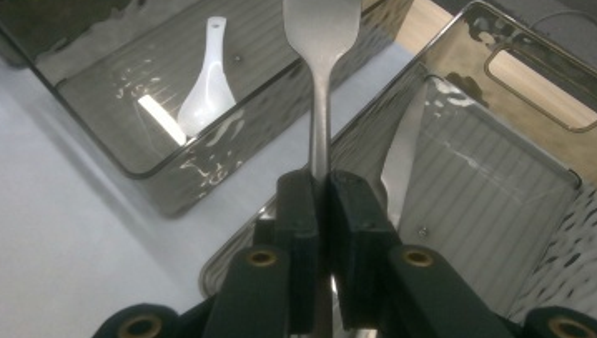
camera to the white spoon seen at x=207, y=82 distance pls
(in m)
=> It's 0.274 m away.
farther from camera: the metal fork seen at x=320, y=25 or the point at x=47, y=298?
=> The point at x=47, y=298 is further away.
How far from the camera would you say the point at x=398, y=97 is (m)?
=> It's about 0.270 m away.
which one is more distant the point at x=192, y=160 or the point at x=516, y=129
=> The point at x=516, y=129 is deeper.
Measure how far the white spoon seen at x=207, y=82 and the point at x=398, y=97 are from each other. (in m)
=> Straight line: 0.144 m.
So how far is the metal fork seen at x=320, y=25 from the point at x=192, y=160 (m)?
=> It comes to 0.124 m.
